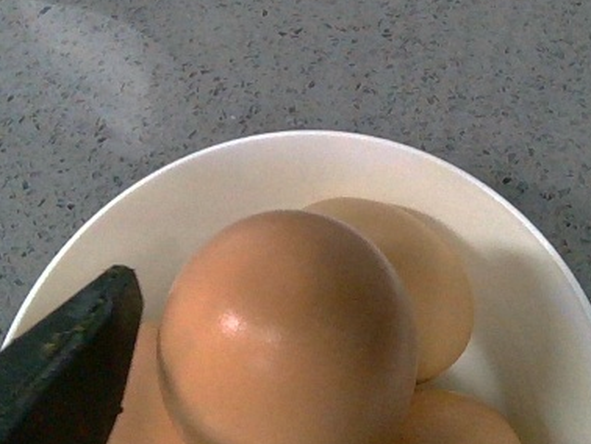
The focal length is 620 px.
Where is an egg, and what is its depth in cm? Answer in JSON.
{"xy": [290, 338], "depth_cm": 8.3}
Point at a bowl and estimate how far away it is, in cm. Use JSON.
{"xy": [537, 361], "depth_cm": 12.8}
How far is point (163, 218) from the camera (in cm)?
14.7
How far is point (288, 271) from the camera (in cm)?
8.6
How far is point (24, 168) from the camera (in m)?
0.21
